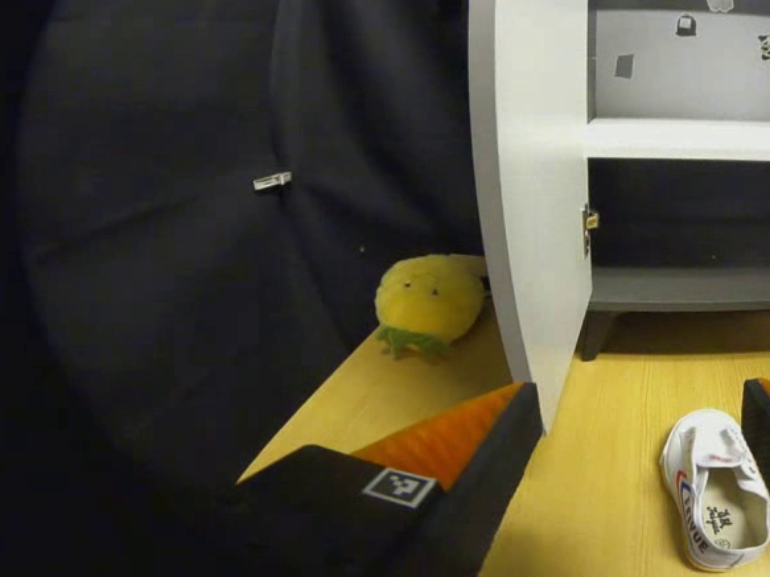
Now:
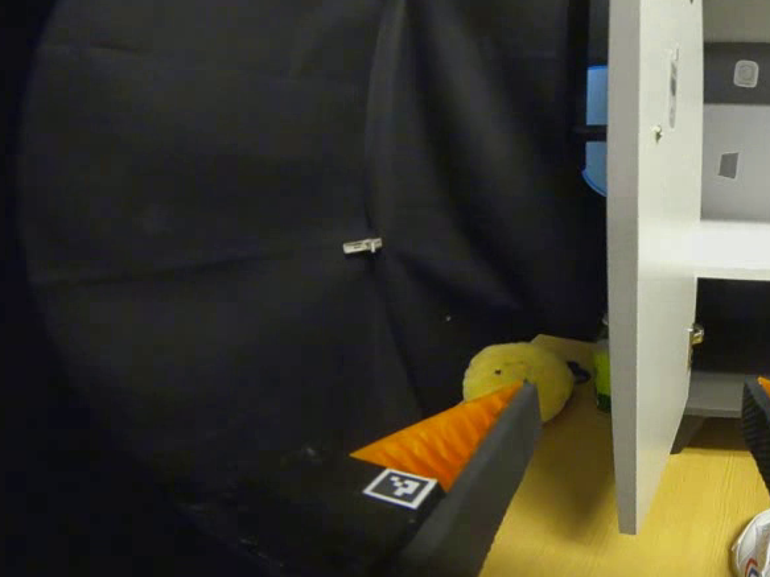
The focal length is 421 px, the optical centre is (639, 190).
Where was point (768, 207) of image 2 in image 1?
[662, 105]
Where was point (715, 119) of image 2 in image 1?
[609, 23]
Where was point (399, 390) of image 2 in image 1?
[320, 322]
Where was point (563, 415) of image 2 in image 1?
[476, 329]
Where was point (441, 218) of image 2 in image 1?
[348, 147]
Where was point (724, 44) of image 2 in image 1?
out of view
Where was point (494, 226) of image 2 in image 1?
[399, 149]
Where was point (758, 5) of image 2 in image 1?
out of view
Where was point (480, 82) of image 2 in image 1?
[383, 8]
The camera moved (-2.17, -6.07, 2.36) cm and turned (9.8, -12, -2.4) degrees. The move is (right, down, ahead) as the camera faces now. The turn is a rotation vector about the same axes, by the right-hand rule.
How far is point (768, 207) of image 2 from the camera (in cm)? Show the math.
Match in image 1: (662, 105)
Lens distortion: too large to triangulate
Depth by eye ≈ 67.3 cm
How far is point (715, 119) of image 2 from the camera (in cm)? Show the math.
Match in image 1: (609, 23)
Lens distortion: too large to triangulate
Depth by eye ≈ 67.6 cm
